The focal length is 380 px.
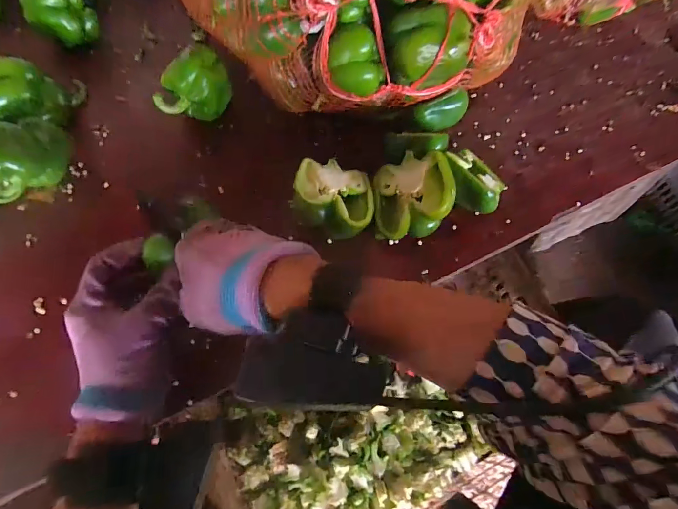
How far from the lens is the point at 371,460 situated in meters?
0.59

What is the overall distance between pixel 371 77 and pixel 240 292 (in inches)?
10.98

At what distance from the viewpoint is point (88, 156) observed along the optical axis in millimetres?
449

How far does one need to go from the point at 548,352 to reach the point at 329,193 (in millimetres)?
242

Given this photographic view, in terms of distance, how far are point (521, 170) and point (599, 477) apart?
346mm

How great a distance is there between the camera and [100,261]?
0.975 feet

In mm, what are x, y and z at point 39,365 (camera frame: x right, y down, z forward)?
(-252, 94, 339)

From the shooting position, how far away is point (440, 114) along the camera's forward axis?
42.1 centimetres

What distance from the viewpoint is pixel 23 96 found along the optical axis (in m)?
0.42

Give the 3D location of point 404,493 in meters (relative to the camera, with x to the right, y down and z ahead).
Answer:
(0.103, 0.361, 0.574)

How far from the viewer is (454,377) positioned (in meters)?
0.19

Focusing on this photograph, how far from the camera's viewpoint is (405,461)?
0.60 metres

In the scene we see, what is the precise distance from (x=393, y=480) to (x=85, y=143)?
631 mm

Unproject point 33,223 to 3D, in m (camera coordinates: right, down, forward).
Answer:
(-0.303, -0.031, 0.401)

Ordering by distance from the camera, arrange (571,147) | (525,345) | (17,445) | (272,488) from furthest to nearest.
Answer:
(272,488), (571,147), (17,445), (525,345)

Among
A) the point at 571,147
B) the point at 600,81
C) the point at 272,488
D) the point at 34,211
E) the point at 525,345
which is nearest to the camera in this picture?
the point at 525,345

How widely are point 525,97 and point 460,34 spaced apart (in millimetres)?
187

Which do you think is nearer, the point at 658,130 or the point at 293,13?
the point at 293,13

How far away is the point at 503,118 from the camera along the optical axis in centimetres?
48.1

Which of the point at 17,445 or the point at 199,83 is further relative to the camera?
the point at 199,83

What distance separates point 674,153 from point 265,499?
0.75 metres

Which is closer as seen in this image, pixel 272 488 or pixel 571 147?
pixel 571 147

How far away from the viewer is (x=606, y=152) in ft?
1.45
